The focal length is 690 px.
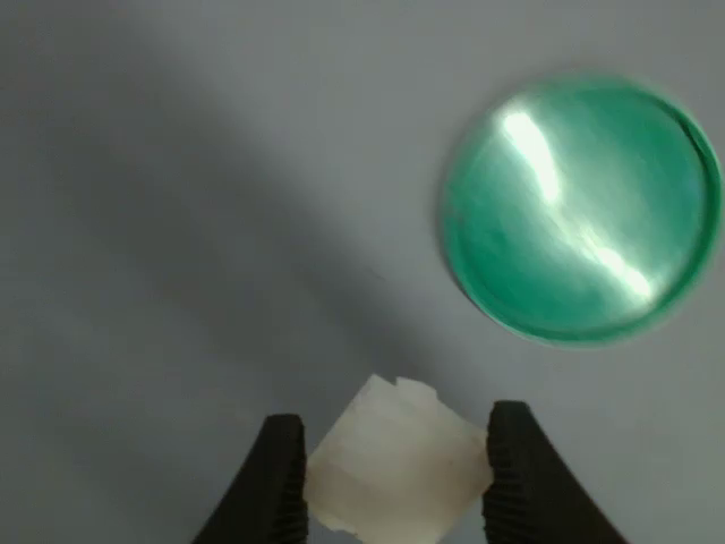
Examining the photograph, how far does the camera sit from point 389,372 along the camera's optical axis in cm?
22.2

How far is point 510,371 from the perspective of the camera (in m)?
0.22

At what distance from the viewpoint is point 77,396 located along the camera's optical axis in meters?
0.22

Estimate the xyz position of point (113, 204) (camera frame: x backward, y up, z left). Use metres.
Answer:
(-0.205, 0.020, 0.074)

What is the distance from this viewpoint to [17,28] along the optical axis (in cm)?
19.5

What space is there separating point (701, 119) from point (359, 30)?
107mm

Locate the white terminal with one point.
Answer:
[390,477]

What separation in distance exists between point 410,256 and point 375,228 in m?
0.01

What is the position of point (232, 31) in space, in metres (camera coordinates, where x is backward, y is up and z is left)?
(-0.198, 0.069, 0.037)

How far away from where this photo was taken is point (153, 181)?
0.671ft

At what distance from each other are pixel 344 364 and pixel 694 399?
0.12 metres

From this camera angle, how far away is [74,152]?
0.20 m

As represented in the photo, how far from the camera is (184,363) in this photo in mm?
216

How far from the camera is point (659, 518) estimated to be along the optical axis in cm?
23.4

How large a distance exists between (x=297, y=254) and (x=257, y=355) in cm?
3.5
